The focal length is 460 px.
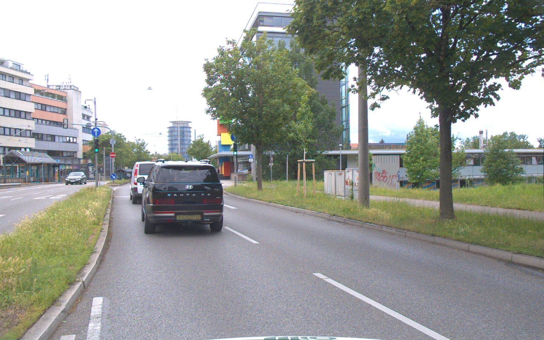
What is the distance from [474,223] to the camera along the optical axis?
10512 millimetres

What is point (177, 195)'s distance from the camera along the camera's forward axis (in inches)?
390

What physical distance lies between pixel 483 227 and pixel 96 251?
7558mm

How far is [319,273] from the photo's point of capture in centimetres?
680

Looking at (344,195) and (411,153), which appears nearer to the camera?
(344,195)

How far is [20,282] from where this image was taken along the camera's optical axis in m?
5.26

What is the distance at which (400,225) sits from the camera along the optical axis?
1119cm

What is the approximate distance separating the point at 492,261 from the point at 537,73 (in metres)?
7.81

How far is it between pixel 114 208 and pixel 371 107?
10436 millimetres

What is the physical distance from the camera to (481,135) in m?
77.0

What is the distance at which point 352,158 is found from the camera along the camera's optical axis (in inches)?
2632

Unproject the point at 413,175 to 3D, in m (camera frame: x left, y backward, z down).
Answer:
(-14.70, -48.97, 0.82)

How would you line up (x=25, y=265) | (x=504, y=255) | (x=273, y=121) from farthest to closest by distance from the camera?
(x=273, y=121)
(x=504, y=255)
(x=25, y=265)

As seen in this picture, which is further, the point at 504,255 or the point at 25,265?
the point at 504,255

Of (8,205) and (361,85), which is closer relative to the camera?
(361,85)

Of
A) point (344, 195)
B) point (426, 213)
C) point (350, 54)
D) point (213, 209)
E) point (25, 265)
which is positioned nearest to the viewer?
point (25, 265)

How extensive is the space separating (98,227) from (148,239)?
1.35 meters

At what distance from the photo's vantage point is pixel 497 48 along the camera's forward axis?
11835 millimetres

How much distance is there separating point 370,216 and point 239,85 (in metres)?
14.3

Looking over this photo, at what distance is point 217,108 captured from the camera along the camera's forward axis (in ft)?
91.9

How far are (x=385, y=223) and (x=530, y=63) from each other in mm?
5998

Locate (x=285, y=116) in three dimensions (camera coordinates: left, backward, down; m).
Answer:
(-0.53, -26.18, -2.80)

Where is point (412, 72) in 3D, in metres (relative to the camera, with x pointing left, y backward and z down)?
(-3.09, -10.37, -2.04)
